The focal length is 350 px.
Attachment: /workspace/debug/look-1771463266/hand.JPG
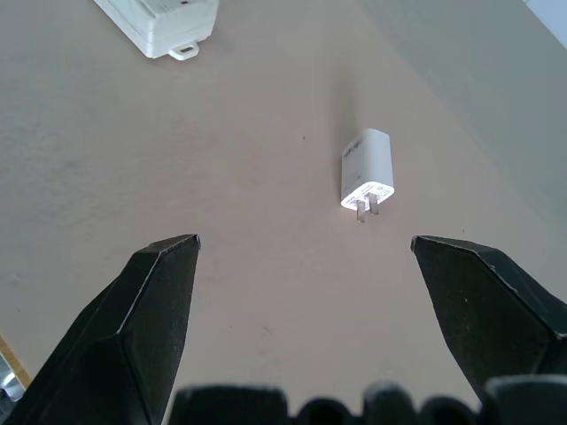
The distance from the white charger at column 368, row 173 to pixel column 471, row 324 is 17.1 centimeters.
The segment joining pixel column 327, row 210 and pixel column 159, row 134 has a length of 13.1 centimeters.
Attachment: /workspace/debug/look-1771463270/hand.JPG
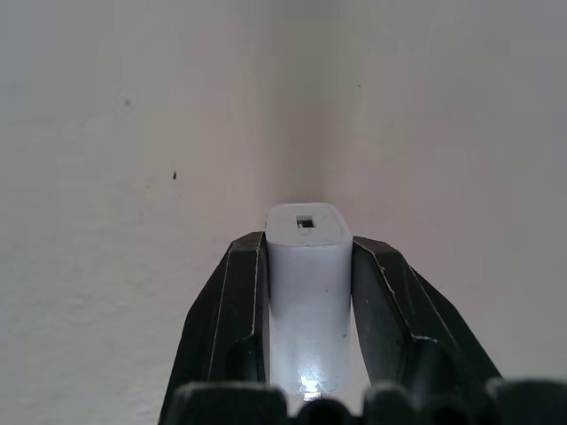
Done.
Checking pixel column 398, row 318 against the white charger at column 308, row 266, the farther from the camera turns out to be the white charger at column 308, row 266.
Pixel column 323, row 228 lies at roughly 9.5 centimeters from the camera.
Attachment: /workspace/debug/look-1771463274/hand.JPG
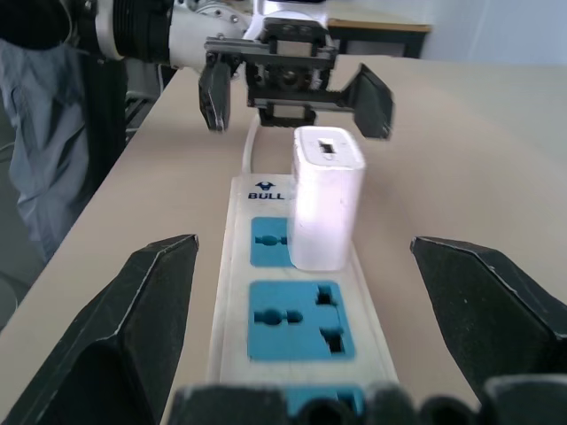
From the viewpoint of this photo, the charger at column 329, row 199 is 12.8 centimeters away.
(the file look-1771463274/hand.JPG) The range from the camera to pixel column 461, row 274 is 8.0 centimeters.
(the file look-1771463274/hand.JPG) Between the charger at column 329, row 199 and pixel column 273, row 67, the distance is 12.0 centimeters.
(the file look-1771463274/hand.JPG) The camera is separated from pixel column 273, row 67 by 21.2 centimeters.
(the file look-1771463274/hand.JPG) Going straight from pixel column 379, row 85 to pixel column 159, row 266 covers 16.5 centimeters.
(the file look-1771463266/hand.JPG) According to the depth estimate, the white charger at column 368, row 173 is 23.8 centimeters from the camera.
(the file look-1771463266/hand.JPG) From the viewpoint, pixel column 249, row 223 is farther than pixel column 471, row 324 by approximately 16.0 centimeters.
